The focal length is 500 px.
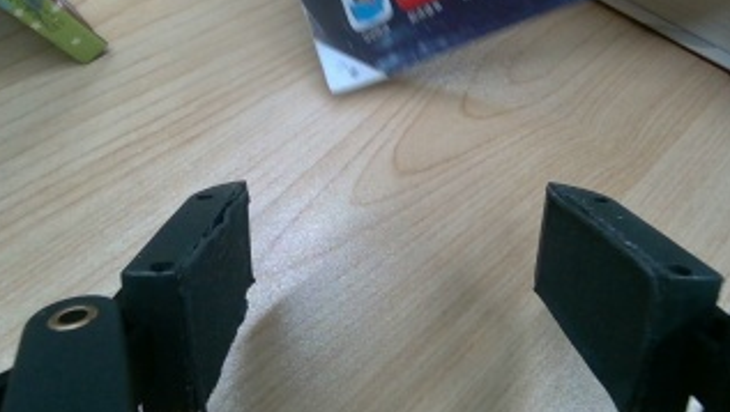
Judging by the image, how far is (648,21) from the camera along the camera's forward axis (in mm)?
168

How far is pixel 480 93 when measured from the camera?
152 millimetres

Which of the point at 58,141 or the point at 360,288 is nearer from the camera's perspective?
the point at 360,288

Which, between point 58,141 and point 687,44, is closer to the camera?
point 58,141

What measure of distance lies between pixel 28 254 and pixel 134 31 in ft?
0.28

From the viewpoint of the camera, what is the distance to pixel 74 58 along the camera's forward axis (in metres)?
0.16

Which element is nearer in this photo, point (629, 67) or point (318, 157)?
point (318, 157)

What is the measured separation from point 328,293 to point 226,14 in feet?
0.36

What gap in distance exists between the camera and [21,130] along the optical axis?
5.49 inches

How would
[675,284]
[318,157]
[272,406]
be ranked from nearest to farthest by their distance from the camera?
[675,284] < [272,406] < [318,157]

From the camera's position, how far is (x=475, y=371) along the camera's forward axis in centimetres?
10.8

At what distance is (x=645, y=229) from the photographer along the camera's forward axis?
77 mm

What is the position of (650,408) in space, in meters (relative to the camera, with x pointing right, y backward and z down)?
(0.039, -0.071, 0.028)

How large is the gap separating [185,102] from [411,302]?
3.50 inches

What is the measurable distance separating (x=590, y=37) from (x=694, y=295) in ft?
0.42

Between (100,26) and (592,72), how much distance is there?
0.16 meters

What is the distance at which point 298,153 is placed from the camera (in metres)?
0.14

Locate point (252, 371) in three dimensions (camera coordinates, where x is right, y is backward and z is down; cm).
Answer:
(-2.4, -10.6, 3.5)

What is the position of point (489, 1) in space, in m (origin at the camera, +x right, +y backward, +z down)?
(0.033, -0.132, -0.054)

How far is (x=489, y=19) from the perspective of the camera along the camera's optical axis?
134 mm

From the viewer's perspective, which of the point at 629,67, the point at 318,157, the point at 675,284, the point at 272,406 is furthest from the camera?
the point at 629,67

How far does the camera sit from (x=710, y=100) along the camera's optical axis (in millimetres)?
153

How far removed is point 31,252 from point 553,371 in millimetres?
124
